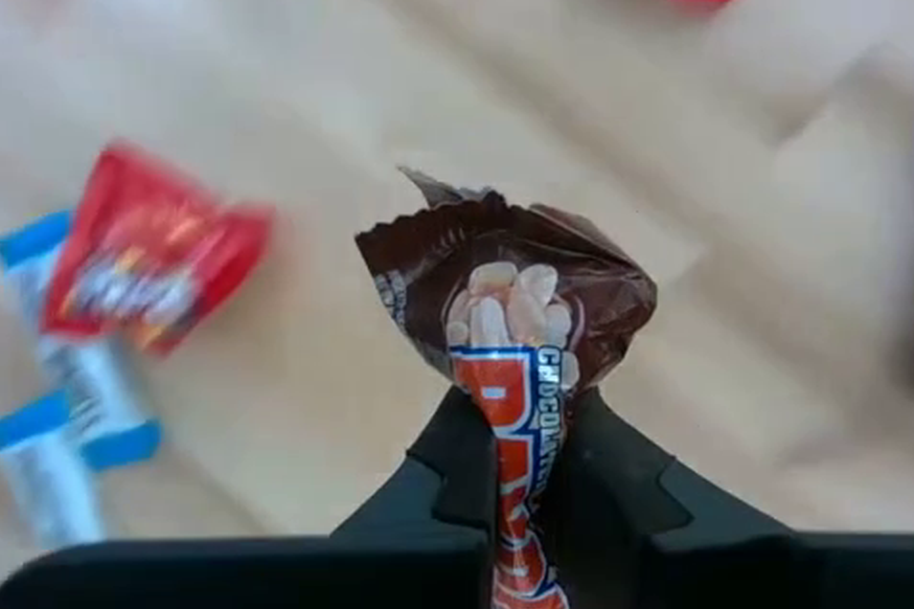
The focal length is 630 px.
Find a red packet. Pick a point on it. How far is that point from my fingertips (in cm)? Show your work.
Where the fingertips would meet: pixel (540, 415), depth: about 10.9 cm
Red packet: pixel (161, 253), depth: about 21.0 cm
Forward = object depth - fingertip depth = 21.0 - 10.9 = 10.1 cm
Right of the fingertips: about -11.8 cm
Down from the fingertips: about -3.7 cm
Distance = sqrt(forward^2 + right^2 + down^2) = sqrt(10.1^2 + (-11.8)^2 + (-3.7)^2) = 16.0 cm
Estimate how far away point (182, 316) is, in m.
0.203
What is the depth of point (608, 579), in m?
0.071
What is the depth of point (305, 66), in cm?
22.1
